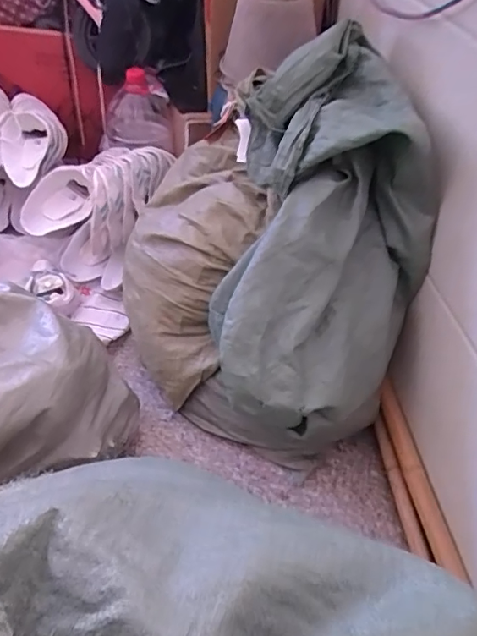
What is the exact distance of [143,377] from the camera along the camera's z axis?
131.7cm

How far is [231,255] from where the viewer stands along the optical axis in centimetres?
107.4

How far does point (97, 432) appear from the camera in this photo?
3.405ft

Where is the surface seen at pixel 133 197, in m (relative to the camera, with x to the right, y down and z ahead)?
(-0.291, -0.333, 1.416)

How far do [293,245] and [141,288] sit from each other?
42.0cm

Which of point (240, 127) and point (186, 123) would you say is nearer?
point (240, 127)

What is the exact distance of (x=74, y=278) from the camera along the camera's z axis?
4.909 feet

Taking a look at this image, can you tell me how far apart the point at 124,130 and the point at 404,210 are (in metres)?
1.111

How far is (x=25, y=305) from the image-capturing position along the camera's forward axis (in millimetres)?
1041

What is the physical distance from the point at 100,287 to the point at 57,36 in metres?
0.780

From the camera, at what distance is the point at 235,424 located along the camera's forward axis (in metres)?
1.182

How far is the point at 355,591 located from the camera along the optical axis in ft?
1.411

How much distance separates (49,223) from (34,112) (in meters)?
0.381

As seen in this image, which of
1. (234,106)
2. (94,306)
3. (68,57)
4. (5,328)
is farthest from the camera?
(68,57)

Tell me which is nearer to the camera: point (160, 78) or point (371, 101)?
point (371, 101)

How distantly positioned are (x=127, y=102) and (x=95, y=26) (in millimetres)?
226

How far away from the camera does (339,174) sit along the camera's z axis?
38.35 inches

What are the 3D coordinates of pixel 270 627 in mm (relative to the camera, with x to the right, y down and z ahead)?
(25, 248, 409)

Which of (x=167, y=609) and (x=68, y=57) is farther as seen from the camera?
(x=68, y=57)

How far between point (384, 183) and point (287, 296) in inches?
11.84

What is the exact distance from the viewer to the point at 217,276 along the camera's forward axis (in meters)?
1.094

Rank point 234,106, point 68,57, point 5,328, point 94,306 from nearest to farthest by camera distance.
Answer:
point 5,328, point 234,106, point 94,306, point 68,57

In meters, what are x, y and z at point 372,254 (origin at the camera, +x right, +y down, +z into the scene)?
(0.264, -0.124, 1.009)
